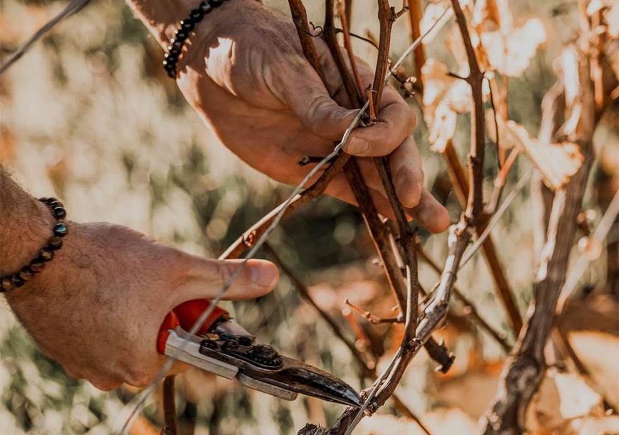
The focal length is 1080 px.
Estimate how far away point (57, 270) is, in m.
0.682
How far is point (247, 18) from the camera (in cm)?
76.2
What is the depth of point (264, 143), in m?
0.809
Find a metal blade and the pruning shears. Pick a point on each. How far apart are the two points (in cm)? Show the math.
Metal blade: pixel (309, 382), depth ~ 64.8 cm
Pruning shears: pixel (244, 356), depth ~ 66.4 cm
Difference across the image ~ 4.3 cm
Depth difference = 66.4 - 64.8 = 1.6 cm
Total distance = sqrt(difference across the image**2 + depth difference**2) = sqrt(4.3**2 + 1.6**2) = 4.6 cm
